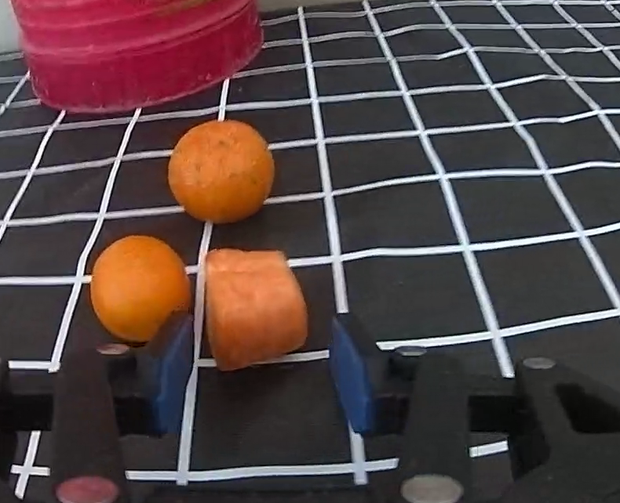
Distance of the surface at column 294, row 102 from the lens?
Roughly 286 mm.

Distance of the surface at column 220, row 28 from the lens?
Roughly 297 mm.

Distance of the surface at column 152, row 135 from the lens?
Roughly 270 mm.

